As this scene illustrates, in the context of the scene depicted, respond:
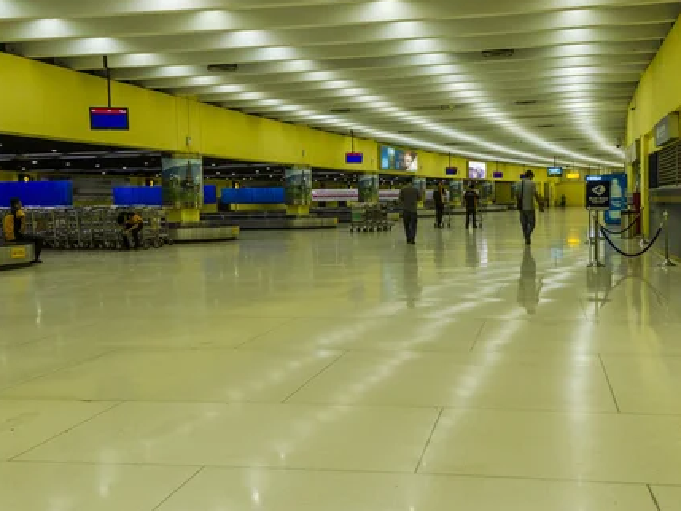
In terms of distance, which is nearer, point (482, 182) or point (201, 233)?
point (201, 233)

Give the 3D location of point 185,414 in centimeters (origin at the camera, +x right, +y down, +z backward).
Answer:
(-91, 94, -438)

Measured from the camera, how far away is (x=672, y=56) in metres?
15.2

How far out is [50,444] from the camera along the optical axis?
3.93 m

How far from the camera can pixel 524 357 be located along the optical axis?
18.3 ft

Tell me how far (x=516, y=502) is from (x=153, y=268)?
12709 mm

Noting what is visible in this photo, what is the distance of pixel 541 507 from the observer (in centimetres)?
288

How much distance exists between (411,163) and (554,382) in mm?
42034

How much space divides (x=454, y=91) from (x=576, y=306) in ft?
56.3

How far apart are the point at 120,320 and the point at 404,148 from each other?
3941 centimetres

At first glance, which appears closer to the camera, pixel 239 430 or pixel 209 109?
pixel 239 430

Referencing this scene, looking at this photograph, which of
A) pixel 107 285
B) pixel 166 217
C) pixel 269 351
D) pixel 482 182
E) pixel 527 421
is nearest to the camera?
pixel 527 421

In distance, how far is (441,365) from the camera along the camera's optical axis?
5403 mm

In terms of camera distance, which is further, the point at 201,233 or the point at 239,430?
the point at 201,233

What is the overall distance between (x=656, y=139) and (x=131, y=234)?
48.0 feet

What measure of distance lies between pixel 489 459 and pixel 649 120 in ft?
60.6

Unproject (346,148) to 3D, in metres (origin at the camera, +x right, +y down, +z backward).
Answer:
(0.31, -5.66, -38.19)

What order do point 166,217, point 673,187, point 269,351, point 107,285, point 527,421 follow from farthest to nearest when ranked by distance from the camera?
point 166,217
point 673,187
point 107,285
point 269,351
point 527,421

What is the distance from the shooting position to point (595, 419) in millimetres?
3987

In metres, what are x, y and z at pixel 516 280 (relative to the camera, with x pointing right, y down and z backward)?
(2.65, 0.38, -10.76)

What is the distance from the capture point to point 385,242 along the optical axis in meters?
21.9

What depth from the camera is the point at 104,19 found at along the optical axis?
15.7m

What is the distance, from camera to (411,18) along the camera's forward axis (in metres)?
14.0
